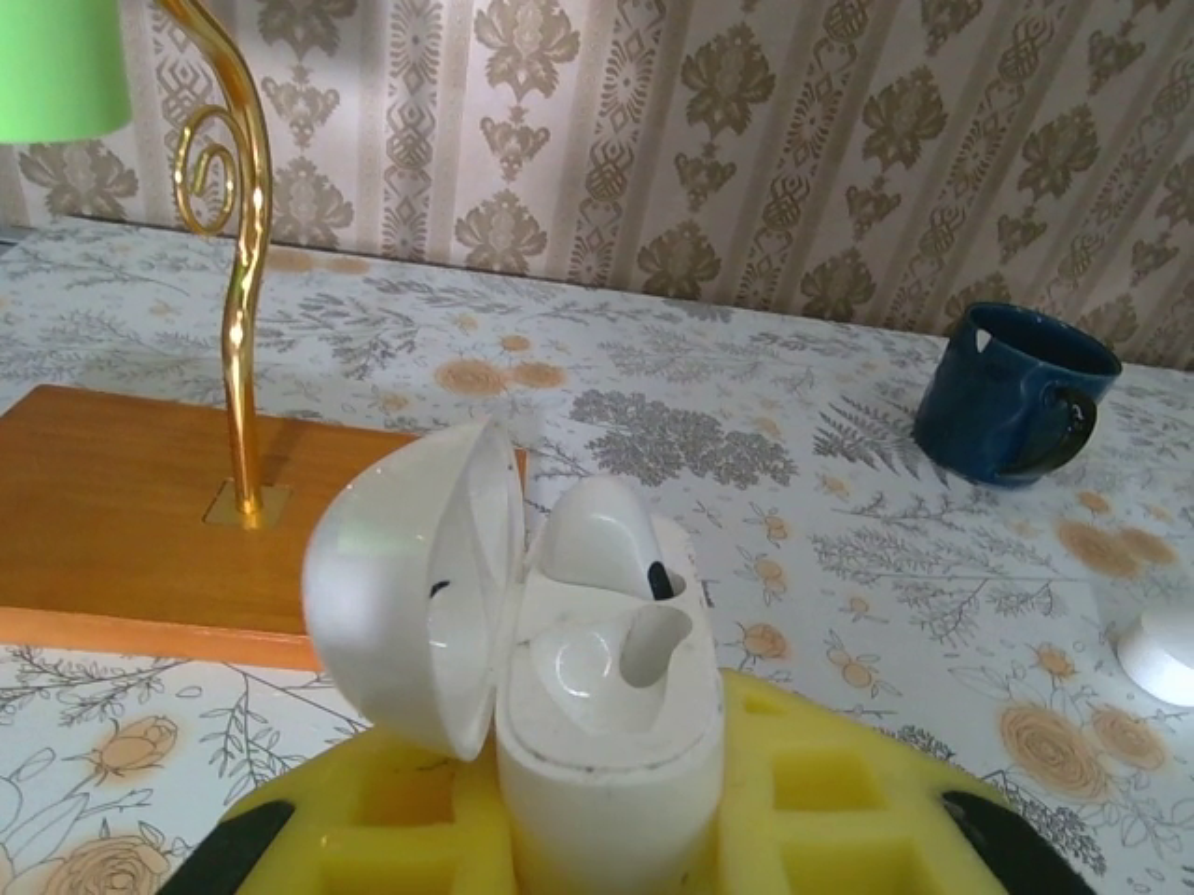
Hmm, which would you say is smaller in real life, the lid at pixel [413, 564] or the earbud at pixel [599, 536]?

earbud

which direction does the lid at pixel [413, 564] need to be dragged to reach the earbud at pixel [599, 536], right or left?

right

